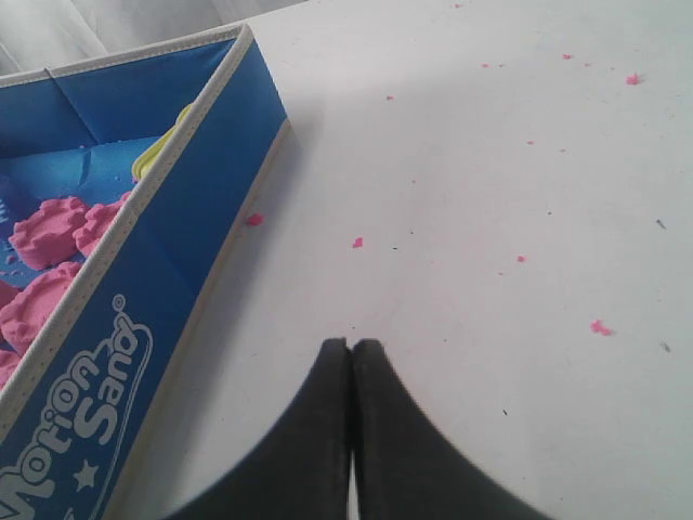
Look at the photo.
How far ahead of your fingertips is the blue Motion Sand box at (164, 248), counting only the way the gripper faces in centimetres? Leave out the unit. 17.4
How far left or right of the fingertips is the blue Motion Sand box at (164, 248) in centimetres? left: 10.2
